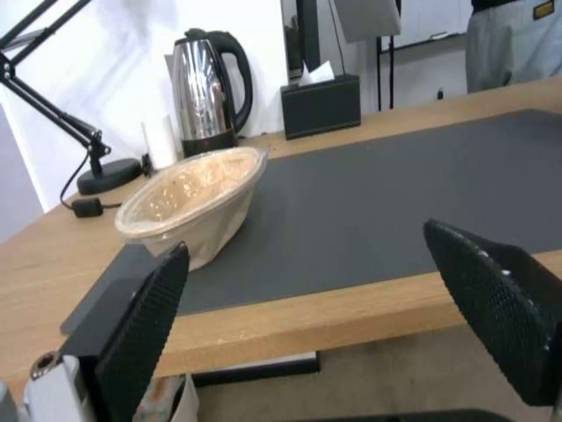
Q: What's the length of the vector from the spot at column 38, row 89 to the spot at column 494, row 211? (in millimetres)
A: 1110 mm
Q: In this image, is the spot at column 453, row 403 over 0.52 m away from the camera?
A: yes
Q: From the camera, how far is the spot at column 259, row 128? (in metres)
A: 0.861 m
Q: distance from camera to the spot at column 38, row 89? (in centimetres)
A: 82.6 cm
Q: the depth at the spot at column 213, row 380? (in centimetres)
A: 113.9 cm
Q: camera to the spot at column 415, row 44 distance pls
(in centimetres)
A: 255.5 cm
